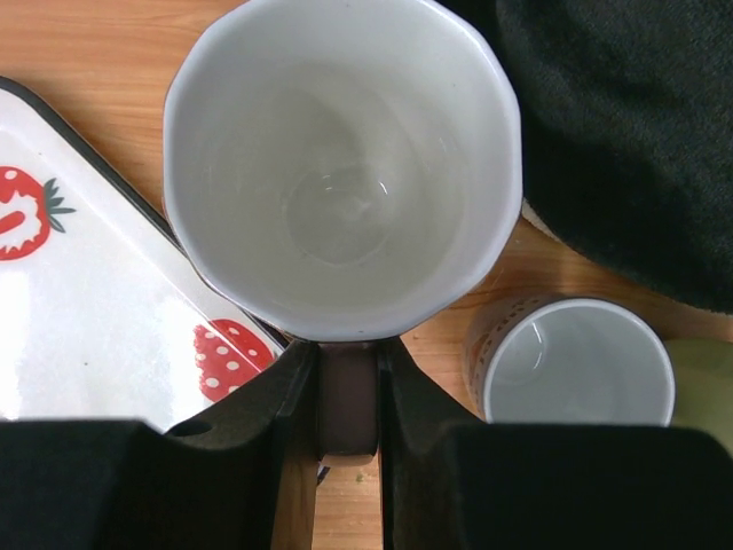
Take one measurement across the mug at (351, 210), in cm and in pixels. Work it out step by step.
Actual span ≈ 7.5 cm
Opposite edges: (168, 94), (472, 286)
Apparent span = √((472 − 168)² + (286 − 94)²) = 360 px
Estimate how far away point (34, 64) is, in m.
0.245
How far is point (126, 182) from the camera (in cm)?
23.3
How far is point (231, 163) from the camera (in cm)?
12.1
